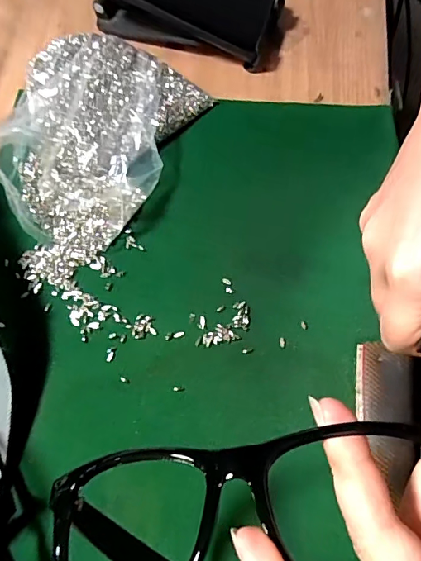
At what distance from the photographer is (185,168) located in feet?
1.19

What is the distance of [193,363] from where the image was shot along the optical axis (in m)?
0.30

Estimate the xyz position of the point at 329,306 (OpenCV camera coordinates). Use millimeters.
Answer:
(80, 18, 304)

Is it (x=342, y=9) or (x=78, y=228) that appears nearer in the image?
(x=78, y=228)

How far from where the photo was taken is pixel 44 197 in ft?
1.17

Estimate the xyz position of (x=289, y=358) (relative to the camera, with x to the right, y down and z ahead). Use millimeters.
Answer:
(52, 51, 295)

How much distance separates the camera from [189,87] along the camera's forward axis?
37.7 cm

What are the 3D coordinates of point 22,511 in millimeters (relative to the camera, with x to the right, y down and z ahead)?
(-111, 137, 276)

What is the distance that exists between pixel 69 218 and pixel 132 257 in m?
0.06

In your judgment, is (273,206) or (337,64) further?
(337,64)

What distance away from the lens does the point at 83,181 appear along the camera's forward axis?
1.160 ft

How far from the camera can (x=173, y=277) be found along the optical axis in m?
0.33

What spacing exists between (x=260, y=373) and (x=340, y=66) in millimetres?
270

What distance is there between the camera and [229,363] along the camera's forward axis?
29.8 centimetres

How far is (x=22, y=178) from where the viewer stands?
36.0 cm

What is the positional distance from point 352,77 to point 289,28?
0.08 meters

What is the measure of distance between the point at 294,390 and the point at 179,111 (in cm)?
23.1

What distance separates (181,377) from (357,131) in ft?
0.75

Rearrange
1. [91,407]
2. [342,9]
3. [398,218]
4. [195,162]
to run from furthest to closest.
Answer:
[342,9] > [195,162] > [91,407] > [398,218]

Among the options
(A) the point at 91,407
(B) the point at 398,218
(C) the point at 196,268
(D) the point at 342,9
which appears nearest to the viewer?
(B) the point at 398,218

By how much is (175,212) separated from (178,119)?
0.08 m

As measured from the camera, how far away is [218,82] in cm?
40.8

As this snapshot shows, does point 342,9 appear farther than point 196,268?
Yes
